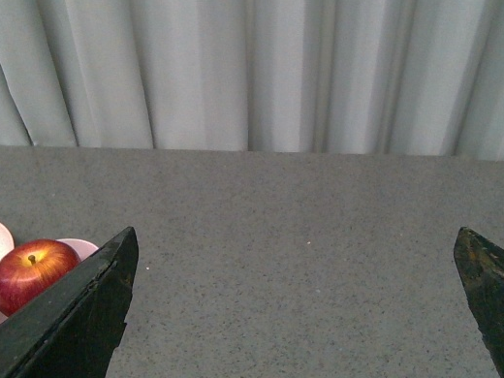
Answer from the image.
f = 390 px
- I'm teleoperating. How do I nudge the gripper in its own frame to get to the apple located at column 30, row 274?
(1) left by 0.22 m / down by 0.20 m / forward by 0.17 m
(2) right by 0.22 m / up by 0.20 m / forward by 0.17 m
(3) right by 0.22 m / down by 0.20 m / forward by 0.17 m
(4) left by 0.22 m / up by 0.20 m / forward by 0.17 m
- (1) left by 0.22 m / down by 0.20 m / forward by 0.17 m
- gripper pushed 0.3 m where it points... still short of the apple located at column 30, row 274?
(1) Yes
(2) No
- (2) No
